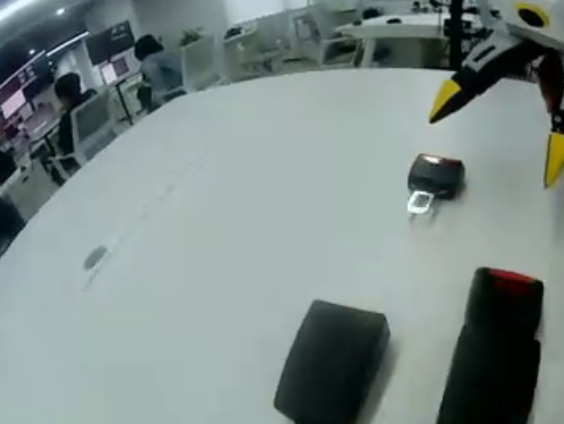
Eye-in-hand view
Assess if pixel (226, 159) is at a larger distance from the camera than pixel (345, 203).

yes

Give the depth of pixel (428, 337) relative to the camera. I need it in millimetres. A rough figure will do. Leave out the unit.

182

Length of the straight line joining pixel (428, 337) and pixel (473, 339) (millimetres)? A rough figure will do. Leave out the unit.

35

